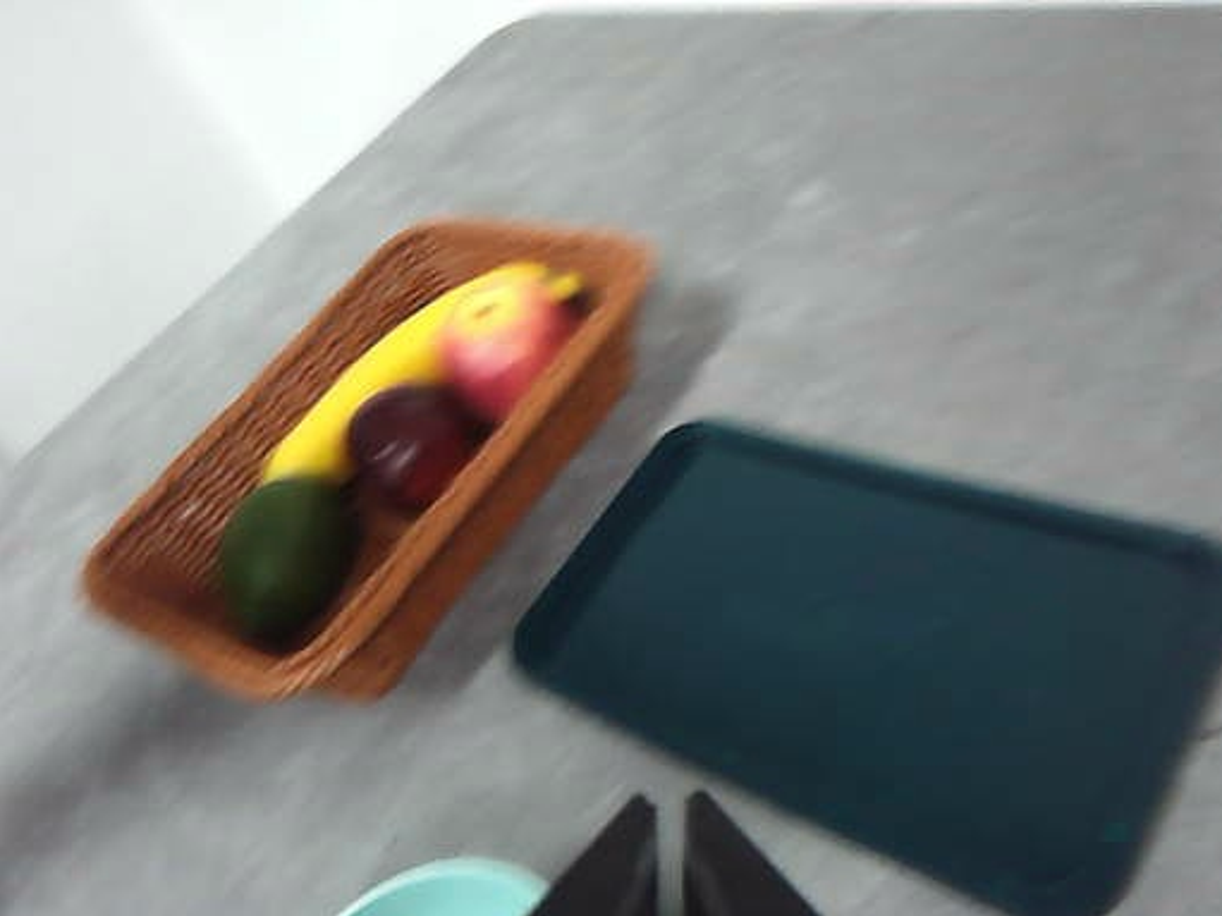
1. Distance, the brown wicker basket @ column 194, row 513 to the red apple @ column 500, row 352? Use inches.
7.5
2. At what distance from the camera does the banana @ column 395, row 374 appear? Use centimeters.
56.2
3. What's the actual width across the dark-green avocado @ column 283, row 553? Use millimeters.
60
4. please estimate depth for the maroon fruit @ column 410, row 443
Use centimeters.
51.4
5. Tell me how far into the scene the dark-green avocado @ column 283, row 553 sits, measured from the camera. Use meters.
0.509
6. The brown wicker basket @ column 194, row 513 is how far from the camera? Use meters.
0.569
